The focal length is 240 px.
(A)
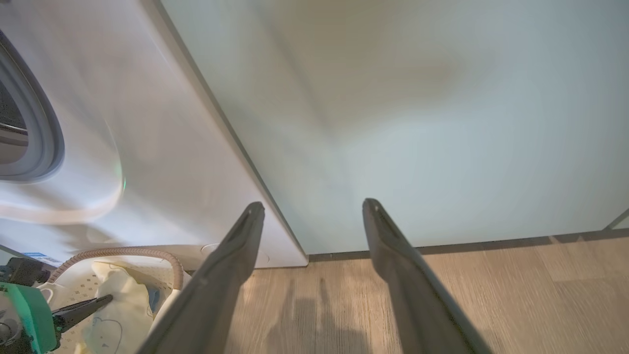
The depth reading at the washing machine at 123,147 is 21.3 cm.
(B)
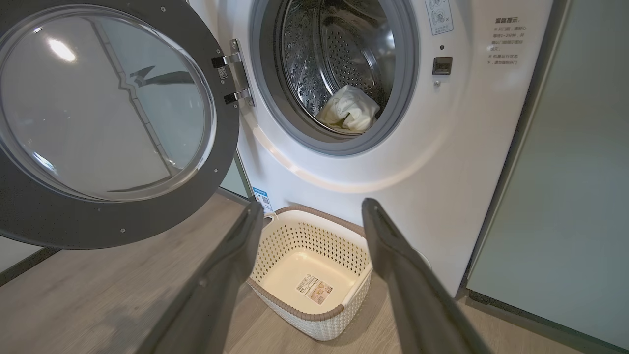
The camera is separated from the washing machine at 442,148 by 34.1 cm.
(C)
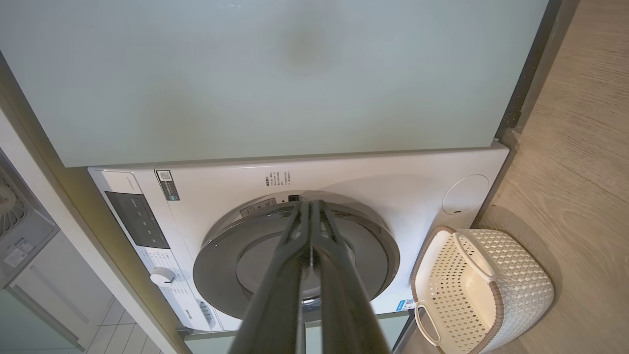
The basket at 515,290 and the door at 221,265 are 54.7 cm apart.
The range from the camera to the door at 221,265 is 50.3 cm.
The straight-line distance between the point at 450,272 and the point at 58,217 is 89.8 cm.
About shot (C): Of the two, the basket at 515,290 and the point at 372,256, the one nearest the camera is the basket at 515,290.
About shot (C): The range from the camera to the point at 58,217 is 42.3 cm.
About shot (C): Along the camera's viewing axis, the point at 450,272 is 65.0 cm out.
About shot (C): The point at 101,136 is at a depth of 36.6 cm.
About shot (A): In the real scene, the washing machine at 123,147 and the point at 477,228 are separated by 40.6 cm, point to point.
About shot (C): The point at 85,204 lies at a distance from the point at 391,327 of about 96.3 cm.
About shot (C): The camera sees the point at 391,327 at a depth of 85.4 cm.
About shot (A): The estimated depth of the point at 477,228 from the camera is 30.5 cm.
